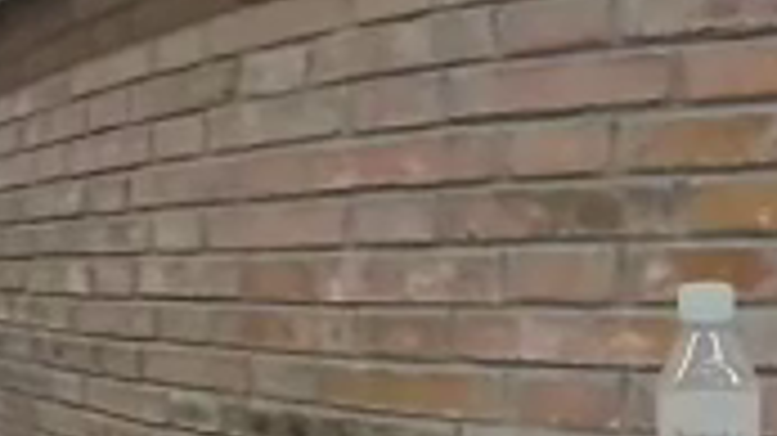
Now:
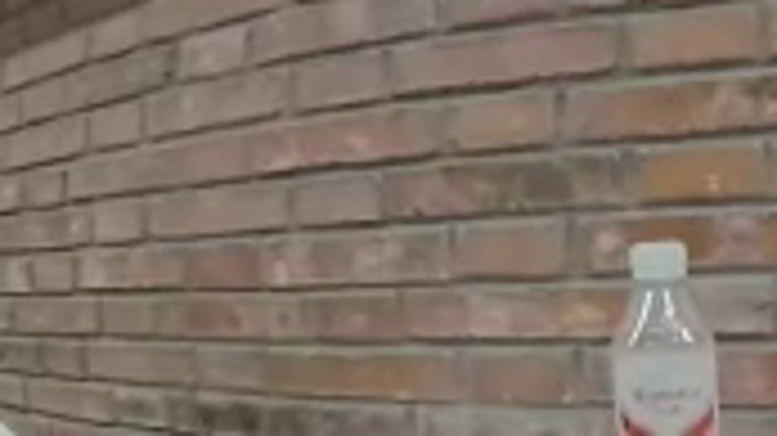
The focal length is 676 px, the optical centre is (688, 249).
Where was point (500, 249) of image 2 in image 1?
[551, 274]
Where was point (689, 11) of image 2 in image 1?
[744, 42]
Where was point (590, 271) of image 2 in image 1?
[639, 300]
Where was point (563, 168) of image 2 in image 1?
[615, 197]
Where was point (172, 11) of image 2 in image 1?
[236, 28]
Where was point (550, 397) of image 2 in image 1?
[595, 423]
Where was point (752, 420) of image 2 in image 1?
out of view
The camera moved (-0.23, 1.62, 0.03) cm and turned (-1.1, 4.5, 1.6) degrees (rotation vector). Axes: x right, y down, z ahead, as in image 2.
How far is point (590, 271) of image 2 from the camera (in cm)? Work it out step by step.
In image 1: (639, 300)
Lens distortion: small
Corrected for the turn = (639, 300) rotated by (1.1, -4.5, -1.6) degrees = (587, 289)
Disparity in y = 289 - 271 = 18 px
Pixels from centre = 289 - 249 = 40 px
Depth = (focal length · move down - pixels from centre · move ahead) / disparity = (676 · 1.62 - 40 · 0.03) / 18 = (1095.12 - 1.2) / 18 = 1093.92 / 18 = 60.8 cm
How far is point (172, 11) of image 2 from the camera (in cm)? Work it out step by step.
In image 1: (236, 28)
Lens distortion: too large to triangulate
Depth ≈ 66.3 cm
